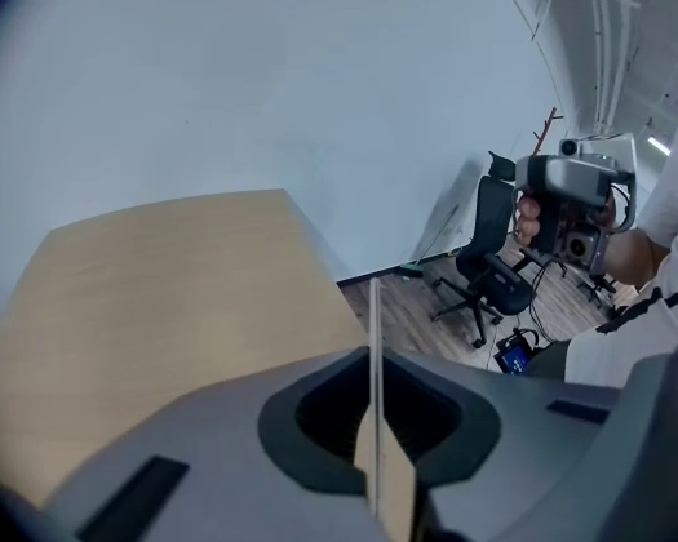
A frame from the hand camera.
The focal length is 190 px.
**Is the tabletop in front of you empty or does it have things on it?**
The part of the tabletop you can see is empty.

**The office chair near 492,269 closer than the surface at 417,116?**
no

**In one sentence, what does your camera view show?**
A pale wooden tabletop against a white wall, with a black office chair on the floor beyond it and a person at the right holding up a handheld device, all seen past the grey gripper in the foreground.

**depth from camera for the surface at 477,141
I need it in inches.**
33 inches

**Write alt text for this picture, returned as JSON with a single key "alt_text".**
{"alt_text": "Wide-angle view past a grey gripper of a light wood table by a white wall, with a black swivel chair and a person gripping a device on the right."}

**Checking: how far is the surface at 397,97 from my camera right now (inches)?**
22 inches

